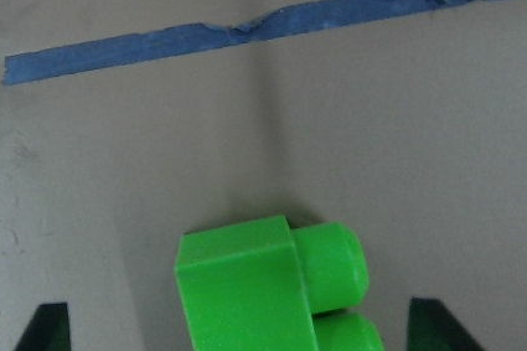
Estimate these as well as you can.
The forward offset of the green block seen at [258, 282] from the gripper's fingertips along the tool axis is 1.4 centimetres.
